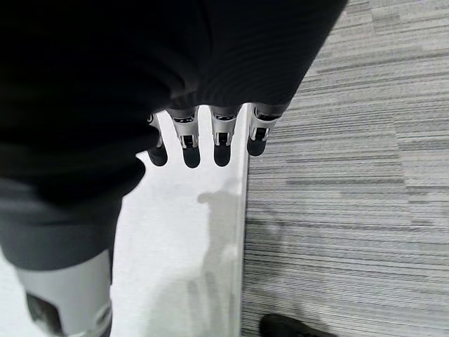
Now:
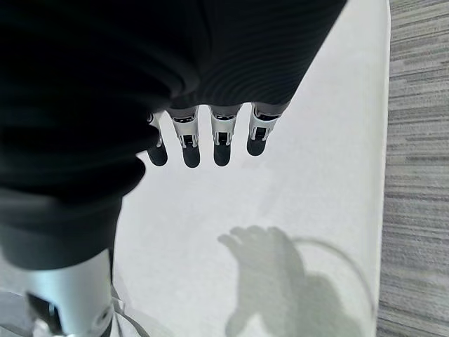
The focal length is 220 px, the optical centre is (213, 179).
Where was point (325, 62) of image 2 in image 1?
hidden
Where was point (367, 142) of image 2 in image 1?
[189, 258]
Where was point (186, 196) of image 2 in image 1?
[24, 319]
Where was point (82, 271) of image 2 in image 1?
on the gripper
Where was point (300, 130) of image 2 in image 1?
[131, 237]
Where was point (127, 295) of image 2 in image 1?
out of view
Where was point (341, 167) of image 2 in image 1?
[167, 291]
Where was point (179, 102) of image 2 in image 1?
on the gripper
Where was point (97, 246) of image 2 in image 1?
on the gripper
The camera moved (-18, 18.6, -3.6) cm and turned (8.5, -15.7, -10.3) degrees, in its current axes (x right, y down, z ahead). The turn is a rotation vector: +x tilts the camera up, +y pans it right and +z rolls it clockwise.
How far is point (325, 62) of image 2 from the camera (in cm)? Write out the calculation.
Match in image 1: hidden, so can't triangulate
Estimated depth ~ 38.0 cm
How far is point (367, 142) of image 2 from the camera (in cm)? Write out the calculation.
Match in image 1: (189, 258)
Lens distortion: small
Corrected for the turn = (189, 258) rotated by (-8.5, 15.7, 10.3) degrees = (232, 297)
Disparity in y = 297 - 142 = 155 px
Pixels from centre = 297 - 179 = 118 px
Depth = (focal length * move down - pixels from centre * move ahead) / disparity = (220 * 18.6 - 118 * (-3.6)) / 155 = (4092 - (-424.8)) / 155 = 4516.8 / 155 = 29.1 cm
